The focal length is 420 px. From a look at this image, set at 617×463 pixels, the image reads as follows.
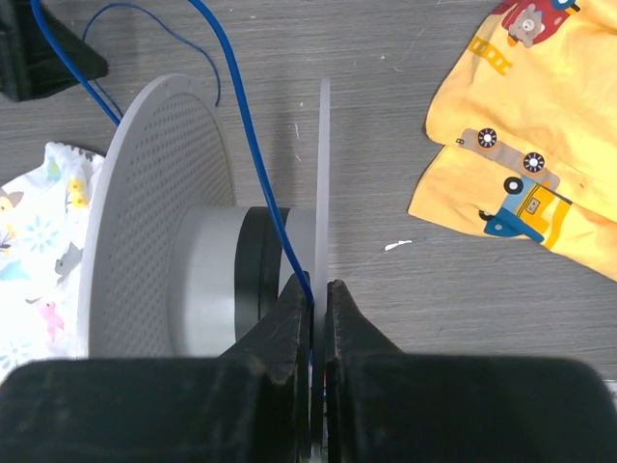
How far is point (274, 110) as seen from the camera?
40.4 centimetres

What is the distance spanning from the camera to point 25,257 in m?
0.418

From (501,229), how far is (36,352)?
0.495 m

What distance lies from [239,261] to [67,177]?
31.1 centimetres

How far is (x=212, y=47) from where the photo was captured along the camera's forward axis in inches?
15.76

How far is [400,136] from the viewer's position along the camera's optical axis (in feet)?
1.306

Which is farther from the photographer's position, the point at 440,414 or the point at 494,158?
the point at 494,158

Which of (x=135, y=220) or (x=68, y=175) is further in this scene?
(x=68, y=175)

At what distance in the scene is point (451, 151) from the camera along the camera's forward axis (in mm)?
393

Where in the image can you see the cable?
(253, 145)

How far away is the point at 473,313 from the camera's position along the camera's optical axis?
1.368ft

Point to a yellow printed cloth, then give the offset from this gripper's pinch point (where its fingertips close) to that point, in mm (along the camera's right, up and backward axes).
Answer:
[552, 145], offset (213, 97, -210)

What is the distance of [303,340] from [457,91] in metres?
0.352

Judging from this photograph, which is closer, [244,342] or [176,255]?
[244,342]

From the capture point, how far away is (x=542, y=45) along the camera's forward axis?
0.355m

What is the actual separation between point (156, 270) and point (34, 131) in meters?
0.368

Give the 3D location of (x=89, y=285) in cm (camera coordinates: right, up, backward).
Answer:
(-5.8, -1.5, -11.3)

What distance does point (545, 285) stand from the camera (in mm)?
407

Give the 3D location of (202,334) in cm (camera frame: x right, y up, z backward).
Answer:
(-4.0, -4.0, -16.2)
